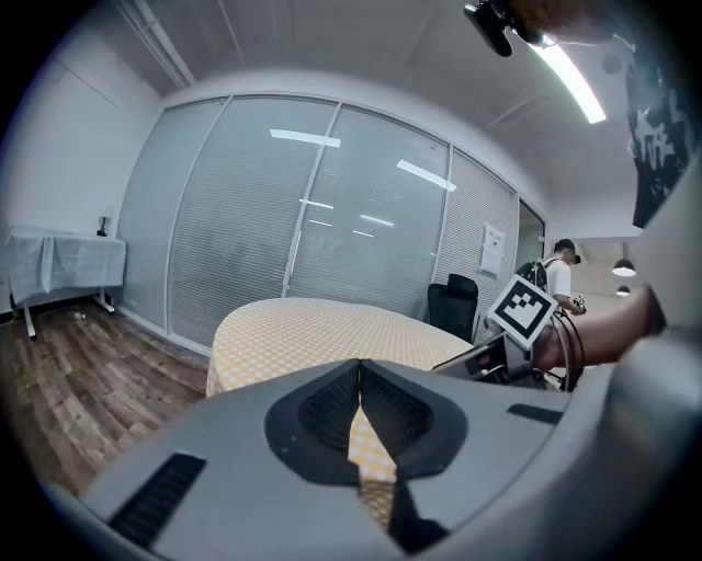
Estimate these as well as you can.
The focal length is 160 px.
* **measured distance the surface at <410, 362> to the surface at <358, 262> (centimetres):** 84.4
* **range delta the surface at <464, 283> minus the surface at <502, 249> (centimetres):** -23.7
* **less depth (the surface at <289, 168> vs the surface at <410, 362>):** surface at <410, 362>
